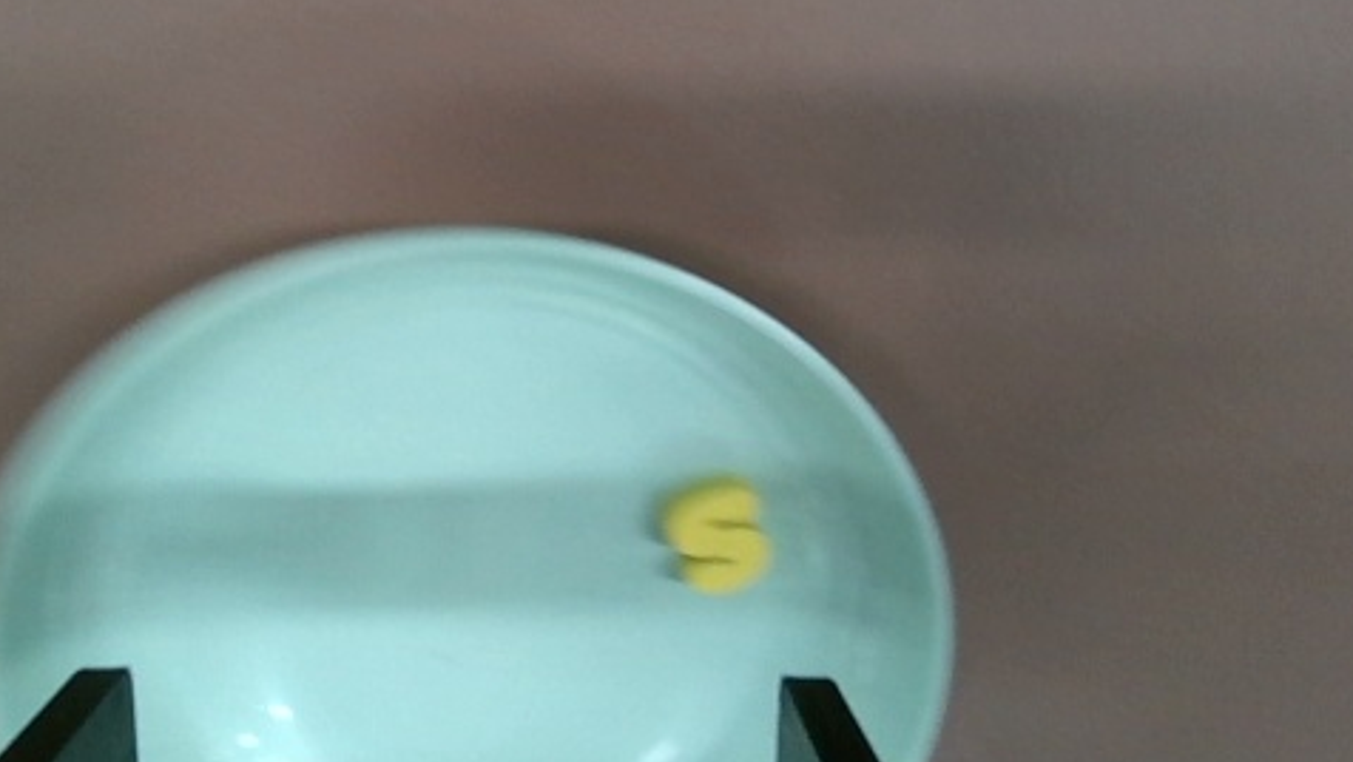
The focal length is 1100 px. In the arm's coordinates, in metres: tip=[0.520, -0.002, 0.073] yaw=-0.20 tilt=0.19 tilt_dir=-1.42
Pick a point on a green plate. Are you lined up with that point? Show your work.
Green plate: pixel (351, 496)
Spot straight below the gripper: (460, 486)
Offset right in the image ≈ -0.023 m
Offset up in the image ≈ -0.002 m
Image right, in the arm's axes = (cos(yaw), sin(yaw)) = (cos(-0.20), sin(-0.20)) = (0.980, -0.199)
Image up, in the arm's axes = (-sin(yaw), cos(yaw)) = (0.199, 0.980)
Move = offset right × image right + offset up × image up = -0.023 × (0.980, -0.199) + (-0.002) × (0.199, 0.980) = (-0.023, 0.003) m
Target = tip + move = (0.520, -0.002) + (-0.023, 0.003) = (0.497, 0.001) m
Length of the move = √((-0.023)² + 0.003²) = 0.023 m
Lined up (within 0.02 m)? 0.023 ≥ 0.02, so no
